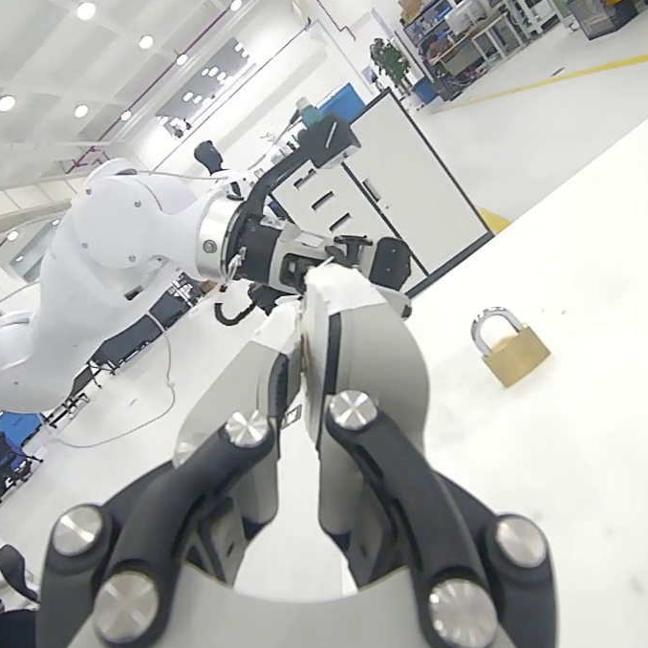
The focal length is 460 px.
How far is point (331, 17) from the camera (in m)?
5.997
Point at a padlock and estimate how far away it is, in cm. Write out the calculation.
Pixel: (519, 352)
Endpoints: (484, 359), (526, 327)
Size in pixels = √((526 - 484)² + (359 - 327)²) = 53 px
Real size ≈ 4.3 cm
Distance from the camera = focal length × real size / size in pixels = 460 × 4.3 / 53 = 37.3 cm
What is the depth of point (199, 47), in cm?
620.4
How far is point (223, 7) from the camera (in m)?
6.036
